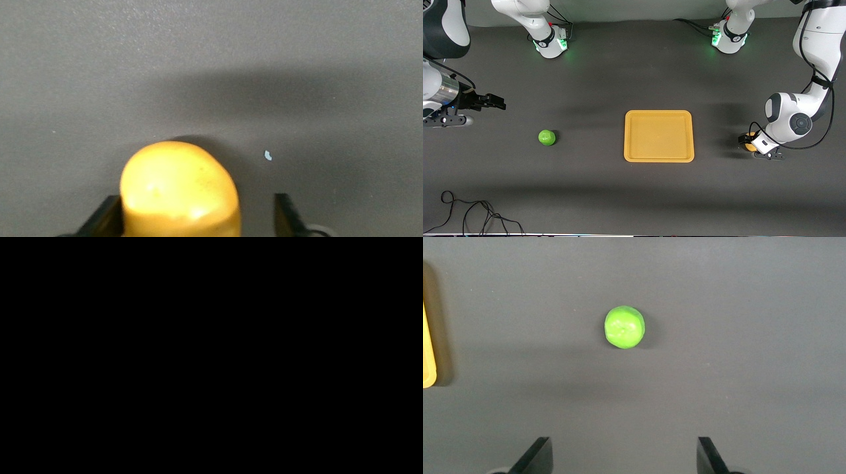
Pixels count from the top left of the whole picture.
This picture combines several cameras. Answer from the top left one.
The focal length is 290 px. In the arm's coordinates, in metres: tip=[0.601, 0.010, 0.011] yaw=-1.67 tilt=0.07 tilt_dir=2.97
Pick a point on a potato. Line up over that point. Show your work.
Potato: at (180, 212)
Spot straight below the gripper: (199, 215)
Gap right in the picture ~ -0.006 m
Gap up in the picture ~ 0.021 m
Picture right, in the arm's axes = (cos(yaw), sin(yaw)) = (cos(-1.67), sin(-1.67)) = (-0.099, -0.995)
Picture up, in the arm's axes = (-sin(yaw), cos(yaw)) = (0.995, -0.099)
Move = gap right * picture right + gap up * picture up = -0.006 * (-0.099, -0.995) + 0.021 * (0.995, -0.099) = (0.021, 0.004) m
Goal = tip + move = (0.601, 0.010) + (0.021, 0.004) = (0.622, 0.014) m
Length of the move = sqrt(0.021**2 + 0.004**2) = 0.021 m
Lined up to begin with (within 0.02 m)? 0.021 >= 0.02, so no
